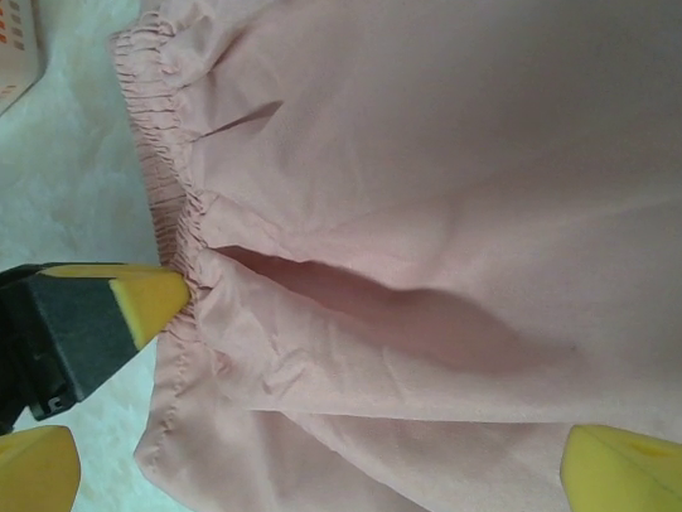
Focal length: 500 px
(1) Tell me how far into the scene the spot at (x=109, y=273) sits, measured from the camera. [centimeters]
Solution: 22.3 cm.
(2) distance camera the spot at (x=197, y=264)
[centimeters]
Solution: 22.2 cm.
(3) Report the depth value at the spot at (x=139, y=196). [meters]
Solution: 0.310 m.
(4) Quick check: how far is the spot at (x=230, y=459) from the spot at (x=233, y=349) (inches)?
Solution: 3.1 in.
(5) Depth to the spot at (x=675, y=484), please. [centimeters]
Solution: 7.0 cm.
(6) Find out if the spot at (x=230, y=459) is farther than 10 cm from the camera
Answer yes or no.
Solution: Yes.
